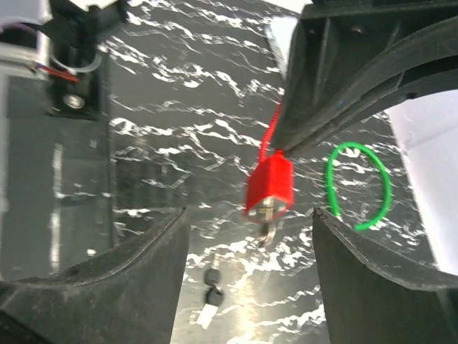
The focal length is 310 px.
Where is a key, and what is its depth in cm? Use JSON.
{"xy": [215, 295], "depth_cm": 44.0}
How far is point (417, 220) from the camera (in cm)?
75.6
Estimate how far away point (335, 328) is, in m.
0.108
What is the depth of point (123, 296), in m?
0.073
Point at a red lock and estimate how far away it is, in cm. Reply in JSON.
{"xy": [270, 193], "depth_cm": 17.6}
